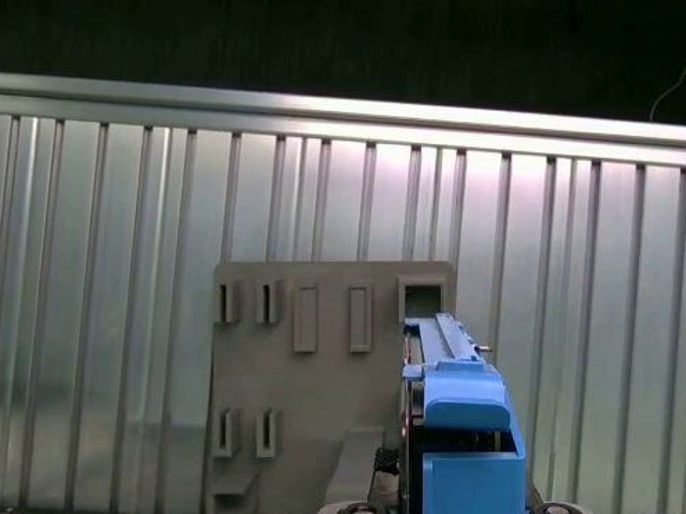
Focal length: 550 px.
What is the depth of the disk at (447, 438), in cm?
11.6
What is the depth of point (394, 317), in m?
0.467
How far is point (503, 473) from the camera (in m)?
0.106
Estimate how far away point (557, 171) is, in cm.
47.9
